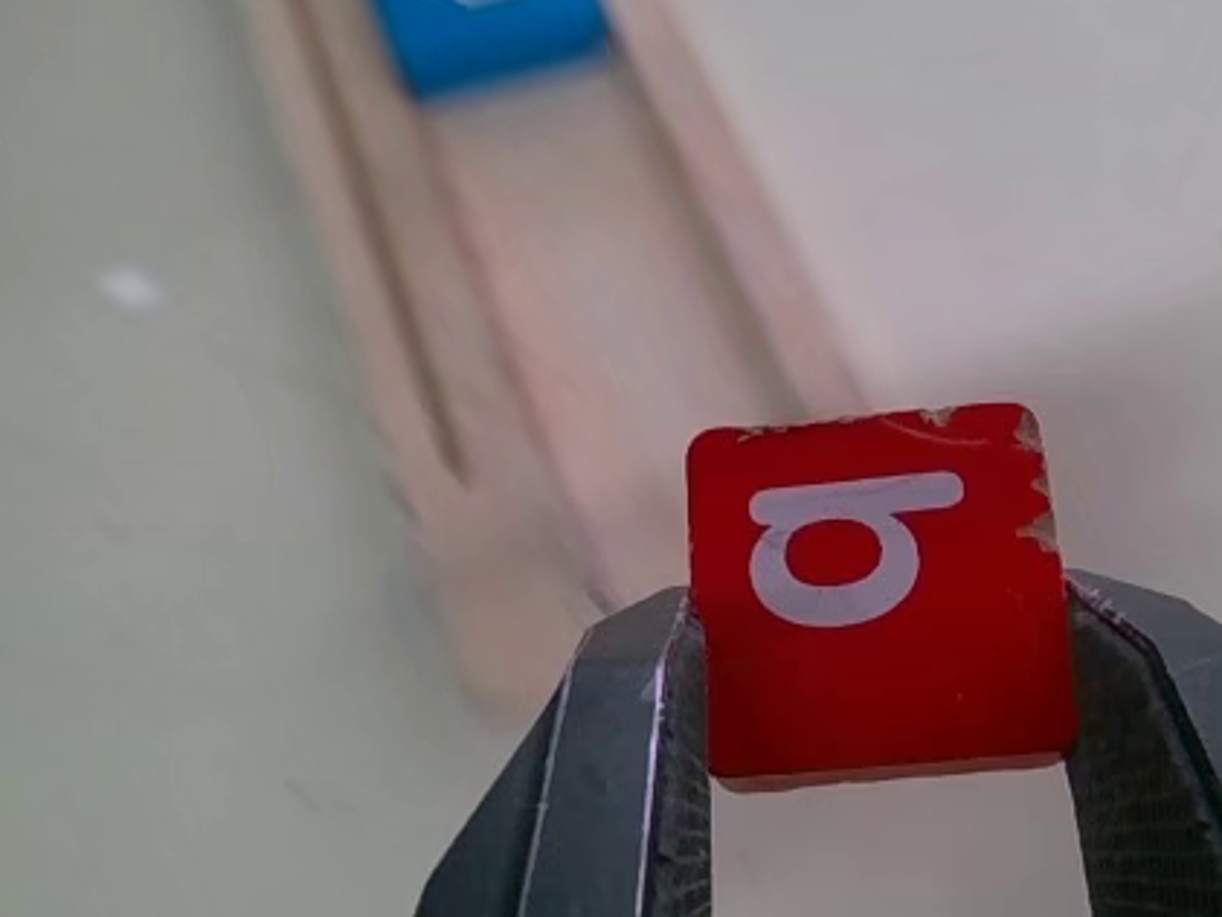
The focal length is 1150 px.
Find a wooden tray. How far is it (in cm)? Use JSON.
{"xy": [576, 288], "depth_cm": 16.2}
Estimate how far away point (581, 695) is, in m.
0.08
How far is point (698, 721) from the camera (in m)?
0.09
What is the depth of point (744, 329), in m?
0.16
